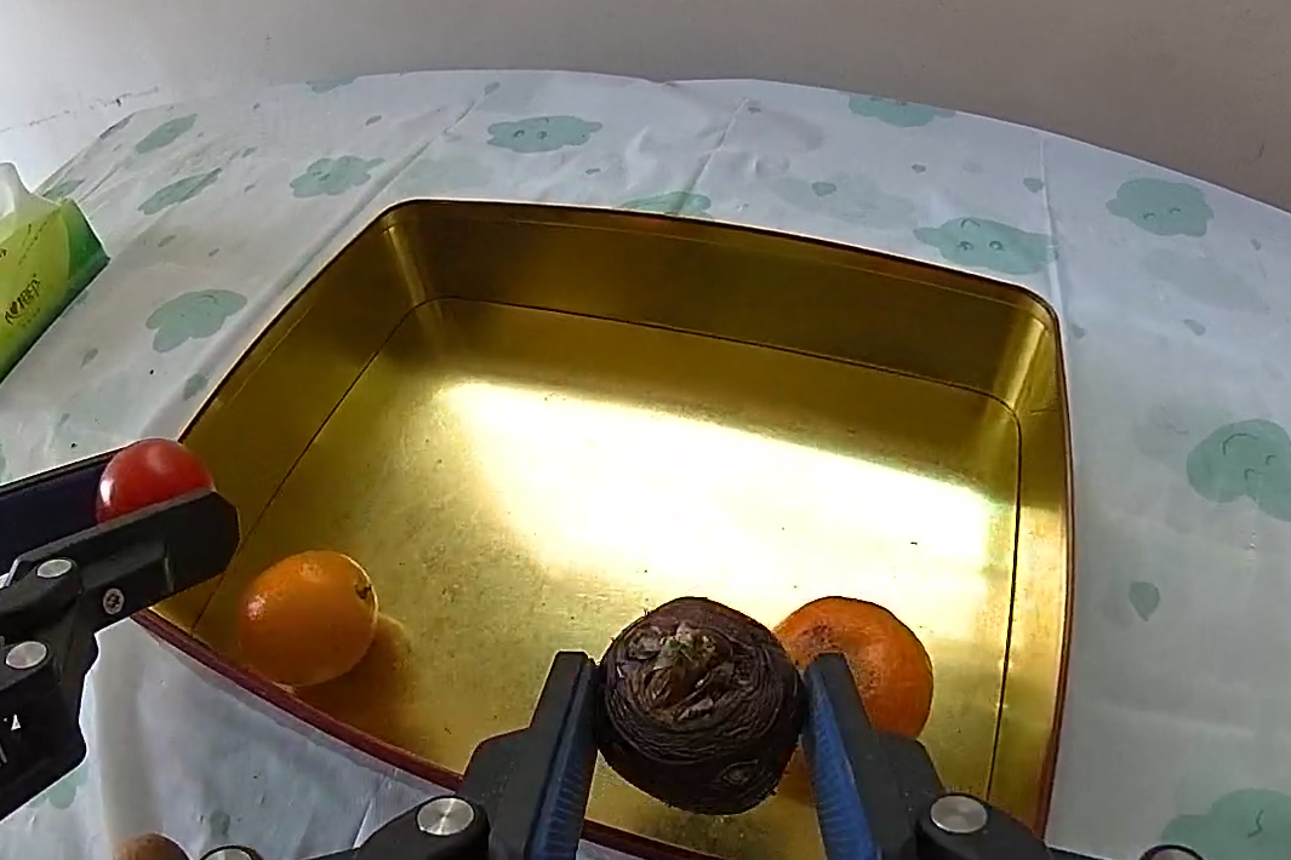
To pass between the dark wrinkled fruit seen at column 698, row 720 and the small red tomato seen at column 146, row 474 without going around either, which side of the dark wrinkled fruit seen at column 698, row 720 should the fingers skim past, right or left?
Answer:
Left.
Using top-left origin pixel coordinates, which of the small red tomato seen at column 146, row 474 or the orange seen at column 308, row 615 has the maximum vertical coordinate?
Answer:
The orange.
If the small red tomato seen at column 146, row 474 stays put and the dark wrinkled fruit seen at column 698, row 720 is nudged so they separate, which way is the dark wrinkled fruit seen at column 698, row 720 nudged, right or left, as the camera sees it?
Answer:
Right.
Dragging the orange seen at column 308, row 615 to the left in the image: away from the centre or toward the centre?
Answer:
Away from the centre.
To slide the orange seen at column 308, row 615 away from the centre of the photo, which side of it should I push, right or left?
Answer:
Right.
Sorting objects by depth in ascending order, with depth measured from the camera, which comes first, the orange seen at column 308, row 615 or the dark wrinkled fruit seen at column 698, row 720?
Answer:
The dark wrinkled fruit.
